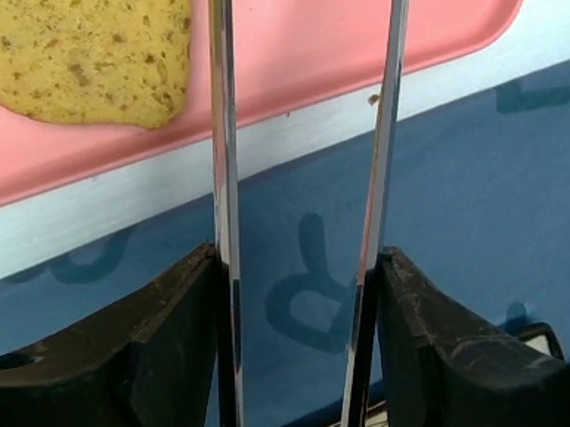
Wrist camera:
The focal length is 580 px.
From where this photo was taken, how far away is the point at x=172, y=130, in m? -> 0.233 m
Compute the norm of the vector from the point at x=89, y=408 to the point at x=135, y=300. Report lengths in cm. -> 3.9 cm
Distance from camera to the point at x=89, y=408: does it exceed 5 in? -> No
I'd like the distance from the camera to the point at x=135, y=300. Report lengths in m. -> 0.107 m
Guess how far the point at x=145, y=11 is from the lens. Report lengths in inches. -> 7.9 in
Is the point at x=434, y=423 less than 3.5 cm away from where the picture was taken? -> No
